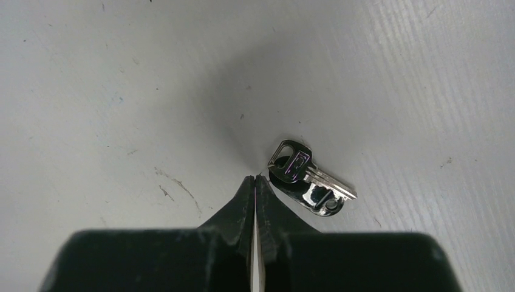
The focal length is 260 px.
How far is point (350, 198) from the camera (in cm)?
15.3
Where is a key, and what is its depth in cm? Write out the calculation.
Pixel: (294, 170)
Endpoints: (275, 151), (338, 210)
Size in the image = sqrt((338 - 275)^2 + (210 - 151)^2) = 86 px
Real size ≈ 5.2 cm
Distance = focal length * real size / size in the image = 260 * 5.2 / 86 = 15.7 cm
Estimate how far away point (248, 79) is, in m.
0.138
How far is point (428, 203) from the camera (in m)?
0.142
